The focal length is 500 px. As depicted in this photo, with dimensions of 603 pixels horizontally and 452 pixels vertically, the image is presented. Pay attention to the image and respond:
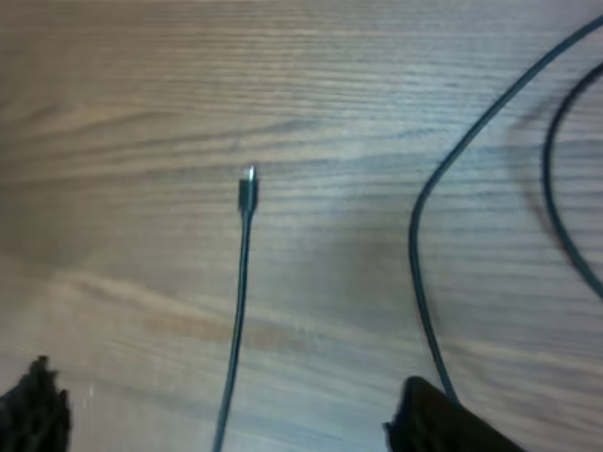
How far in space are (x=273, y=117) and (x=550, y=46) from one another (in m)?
0.156

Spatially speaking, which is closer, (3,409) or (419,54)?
(3,409)

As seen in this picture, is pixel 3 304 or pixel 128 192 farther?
pixel 3 304

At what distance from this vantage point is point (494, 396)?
0.979 feet

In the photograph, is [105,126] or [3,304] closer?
[105,126]

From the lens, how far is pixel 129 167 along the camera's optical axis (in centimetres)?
33.1

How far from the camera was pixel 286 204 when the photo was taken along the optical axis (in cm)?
31.3

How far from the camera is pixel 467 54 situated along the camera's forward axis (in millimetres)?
292

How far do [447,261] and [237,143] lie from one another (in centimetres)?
14.6

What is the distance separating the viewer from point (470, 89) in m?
0.292

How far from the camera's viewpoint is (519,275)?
293 millimetres

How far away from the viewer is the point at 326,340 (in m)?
0.314

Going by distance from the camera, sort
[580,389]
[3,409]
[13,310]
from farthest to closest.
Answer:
1. [13,310]
2. [580,389]
3. [3,409]

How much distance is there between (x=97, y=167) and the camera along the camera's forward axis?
1.099ft

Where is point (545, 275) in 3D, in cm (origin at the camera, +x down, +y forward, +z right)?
(2.7, 29.1, 13.2)

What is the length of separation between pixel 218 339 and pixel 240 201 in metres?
0.093

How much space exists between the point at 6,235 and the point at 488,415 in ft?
1.138

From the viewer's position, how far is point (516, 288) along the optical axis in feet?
0.963

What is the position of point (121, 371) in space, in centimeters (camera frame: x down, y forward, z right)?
(10.3, 33.9, -12.7)

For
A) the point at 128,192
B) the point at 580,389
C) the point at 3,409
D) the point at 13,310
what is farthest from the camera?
the point at 13,310

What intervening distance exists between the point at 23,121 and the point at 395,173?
0.267 m

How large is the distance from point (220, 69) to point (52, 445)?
0.899 feet

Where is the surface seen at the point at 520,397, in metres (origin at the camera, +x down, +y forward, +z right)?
(0.096, 0.296, 0.121)
